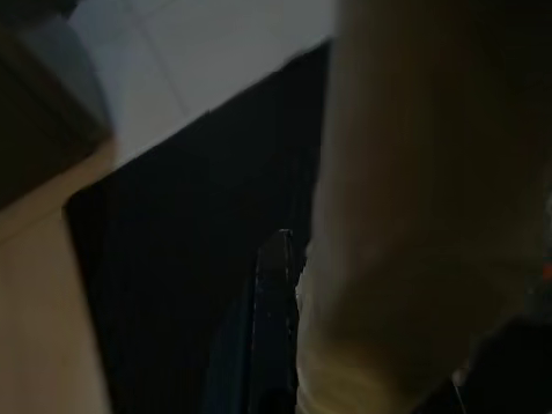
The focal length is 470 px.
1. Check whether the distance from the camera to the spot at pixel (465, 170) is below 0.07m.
No
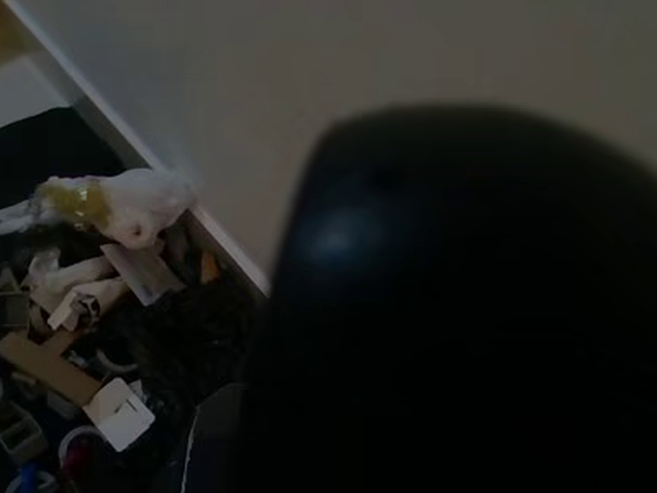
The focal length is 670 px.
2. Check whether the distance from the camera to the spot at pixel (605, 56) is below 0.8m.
Yes
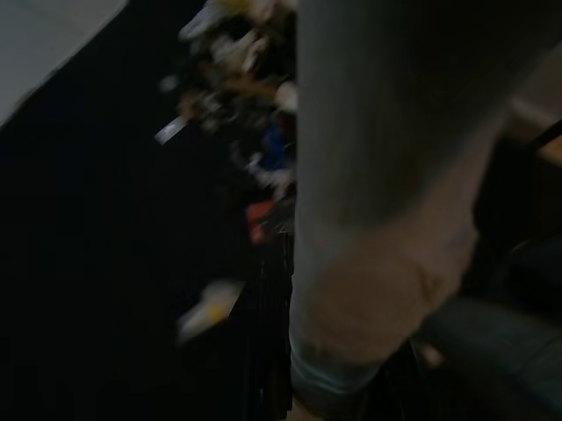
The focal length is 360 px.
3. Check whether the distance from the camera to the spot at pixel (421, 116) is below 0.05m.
No
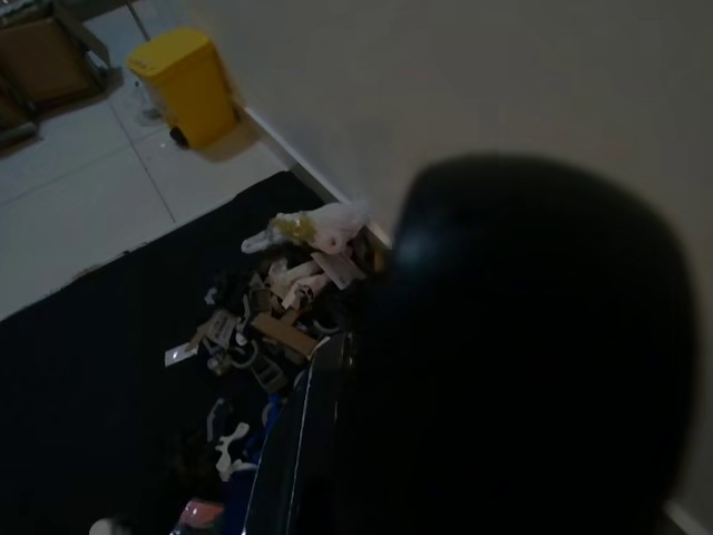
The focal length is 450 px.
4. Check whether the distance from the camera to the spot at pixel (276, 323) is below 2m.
Yes
